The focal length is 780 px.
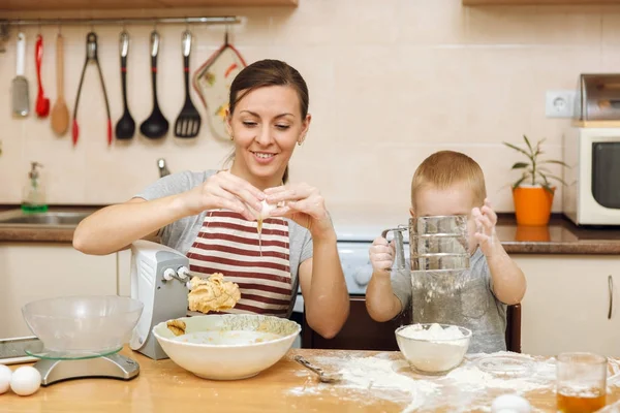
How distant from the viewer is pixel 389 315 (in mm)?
1734

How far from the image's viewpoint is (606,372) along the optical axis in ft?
3.66

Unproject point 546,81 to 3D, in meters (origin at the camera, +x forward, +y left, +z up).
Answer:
(2.75, -0.83, 0.44)

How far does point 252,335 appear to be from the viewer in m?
1.45

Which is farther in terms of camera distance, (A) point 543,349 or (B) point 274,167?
(A) point 543,349

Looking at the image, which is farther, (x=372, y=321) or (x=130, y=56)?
(x=130, y=56)

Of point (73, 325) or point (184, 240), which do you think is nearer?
point (73, 325)

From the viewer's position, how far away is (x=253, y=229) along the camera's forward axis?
1838 millimetres

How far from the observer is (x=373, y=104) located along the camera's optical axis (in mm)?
2832

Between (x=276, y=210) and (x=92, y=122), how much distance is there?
172cm

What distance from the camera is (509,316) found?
86.1 inches

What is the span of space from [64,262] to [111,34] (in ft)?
3.17

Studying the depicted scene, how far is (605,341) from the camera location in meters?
2.25

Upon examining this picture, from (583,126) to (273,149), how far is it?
4.02ft

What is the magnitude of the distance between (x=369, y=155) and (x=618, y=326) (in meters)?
1.04

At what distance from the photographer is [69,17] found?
2932 mm

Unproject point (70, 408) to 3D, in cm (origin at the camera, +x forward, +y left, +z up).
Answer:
(117, 36, -30)

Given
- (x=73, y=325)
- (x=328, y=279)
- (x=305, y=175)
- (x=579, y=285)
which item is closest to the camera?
(x=73, y=325)

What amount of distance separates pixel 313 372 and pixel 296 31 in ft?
5.76

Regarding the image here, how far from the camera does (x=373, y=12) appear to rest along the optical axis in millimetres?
2807

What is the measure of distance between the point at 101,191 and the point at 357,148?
0.97m

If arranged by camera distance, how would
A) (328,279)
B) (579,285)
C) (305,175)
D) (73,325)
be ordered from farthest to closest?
1. (305,175)
2. (579,285)
3. (328,279)
4. (73,325)

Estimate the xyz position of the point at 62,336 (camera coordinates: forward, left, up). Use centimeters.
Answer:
(126, 40, -21)
